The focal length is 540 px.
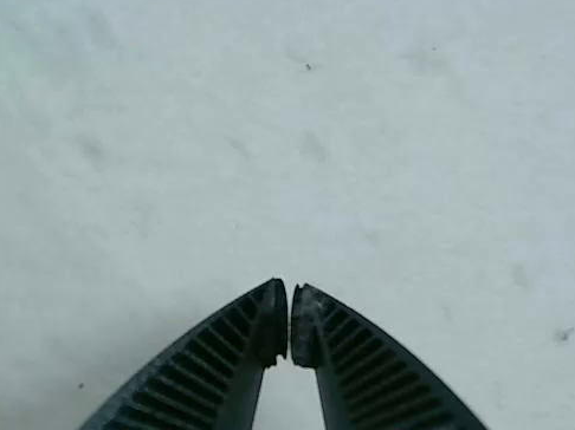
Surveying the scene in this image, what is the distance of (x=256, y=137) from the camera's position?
17.1 centimetres

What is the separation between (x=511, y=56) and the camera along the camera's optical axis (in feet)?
0.623

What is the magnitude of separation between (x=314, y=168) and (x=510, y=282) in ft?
0.240

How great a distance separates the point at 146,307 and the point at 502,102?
5.33 inches

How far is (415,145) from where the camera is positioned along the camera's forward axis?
17.7 centimetres

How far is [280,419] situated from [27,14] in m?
0.143

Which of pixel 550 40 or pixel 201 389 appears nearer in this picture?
pixel 201 389

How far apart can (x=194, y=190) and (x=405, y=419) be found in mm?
99

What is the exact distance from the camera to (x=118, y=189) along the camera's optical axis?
0.162 meters

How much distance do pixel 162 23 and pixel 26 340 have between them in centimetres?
10.4

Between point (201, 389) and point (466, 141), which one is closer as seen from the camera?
point (201, 389)

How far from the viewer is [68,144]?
0.164m

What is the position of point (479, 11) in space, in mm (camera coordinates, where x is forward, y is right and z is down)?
(191, 68, -72)

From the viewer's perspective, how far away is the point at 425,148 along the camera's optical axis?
0.177 meters

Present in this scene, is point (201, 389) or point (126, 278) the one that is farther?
point (126, 278)

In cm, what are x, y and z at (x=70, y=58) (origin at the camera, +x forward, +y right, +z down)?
(16.9, -6.6, -4.8)

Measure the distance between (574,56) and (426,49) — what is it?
57 millimetres

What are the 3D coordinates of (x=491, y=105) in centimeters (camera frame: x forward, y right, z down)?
(18.4, 7.0, -3.8)

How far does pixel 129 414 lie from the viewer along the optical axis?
0.296 feet

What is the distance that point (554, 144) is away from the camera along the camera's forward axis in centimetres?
18.3

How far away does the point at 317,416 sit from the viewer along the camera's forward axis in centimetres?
14.8
